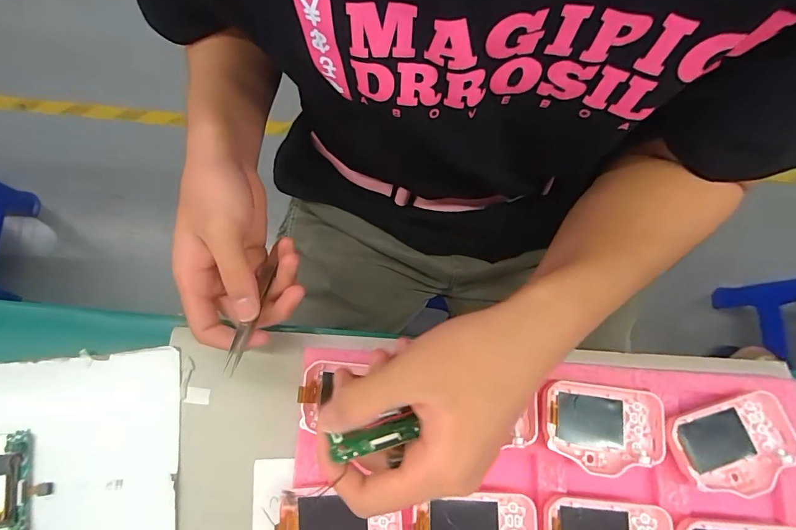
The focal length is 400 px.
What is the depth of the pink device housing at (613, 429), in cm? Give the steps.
Edge pixels: (545, 429), (664, 429)
Real size: about 8.7 cm
Size in pixels = 664 - 545 = 119 px
Depth = focal length * real size / size in pixels = 400 * 8.7 / 119 = 29.2 cm
